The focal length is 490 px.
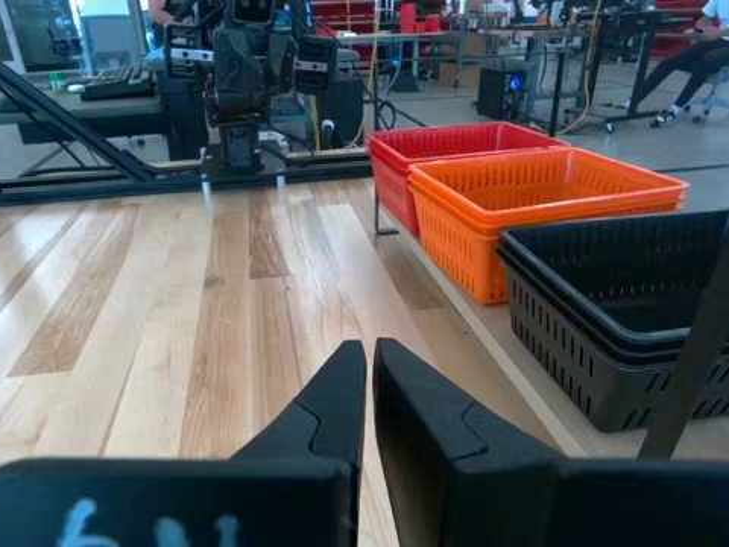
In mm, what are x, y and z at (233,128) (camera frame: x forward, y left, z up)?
(714, 196, 216)

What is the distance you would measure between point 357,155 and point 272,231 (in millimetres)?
305

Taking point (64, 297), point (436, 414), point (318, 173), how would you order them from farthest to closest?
point (318, 173) > point (64, 297) > point (436, 414)

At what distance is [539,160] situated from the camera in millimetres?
450

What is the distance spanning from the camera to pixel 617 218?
0.32 m

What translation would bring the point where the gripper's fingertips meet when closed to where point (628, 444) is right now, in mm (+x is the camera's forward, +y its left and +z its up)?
(150, -133, -68)

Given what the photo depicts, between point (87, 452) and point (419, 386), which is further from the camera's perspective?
point (87, 452)

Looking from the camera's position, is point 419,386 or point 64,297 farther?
point 64,297

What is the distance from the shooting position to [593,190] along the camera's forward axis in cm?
43.6

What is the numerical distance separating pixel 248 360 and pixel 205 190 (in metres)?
0.44

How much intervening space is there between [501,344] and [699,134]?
4.24m

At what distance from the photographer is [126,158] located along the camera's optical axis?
0.74 meters

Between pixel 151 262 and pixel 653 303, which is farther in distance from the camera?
pixel 151 262

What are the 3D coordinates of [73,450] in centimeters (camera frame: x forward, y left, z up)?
(28.1, 17.7, -10.8)

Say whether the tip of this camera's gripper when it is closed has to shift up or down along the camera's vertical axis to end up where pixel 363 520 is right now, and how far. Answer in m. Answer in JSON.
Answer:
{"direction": "down", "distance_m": 0.106}

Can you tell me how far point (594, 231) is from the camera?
316 millimetres

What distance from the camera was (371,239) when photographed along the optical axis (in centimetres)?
58.5

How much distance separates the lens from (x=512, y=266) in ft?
0.97

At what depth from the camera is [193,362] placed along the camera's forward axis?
1.214 feet

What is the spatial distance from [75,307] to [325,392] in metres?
0.45

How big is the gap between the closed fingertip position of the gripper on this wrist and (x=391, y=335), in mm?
299

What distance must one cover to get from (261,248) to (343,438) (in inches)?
20.27

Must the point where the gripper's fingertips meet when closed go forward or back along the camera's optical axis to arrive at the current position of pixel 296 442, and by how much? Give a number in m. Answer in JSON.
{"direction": "back", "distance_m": 0.049}

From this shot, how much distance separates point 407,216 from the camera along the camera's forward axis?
1.482 feet

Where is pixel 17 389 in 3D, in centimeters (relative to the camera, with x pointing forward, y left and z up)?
(33.4, 25.4, -8.5)

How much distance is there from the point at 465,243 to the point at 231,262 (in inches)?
11.04

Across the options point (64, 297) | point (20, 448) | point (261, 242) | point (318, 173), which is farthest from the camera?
point (318, 173)
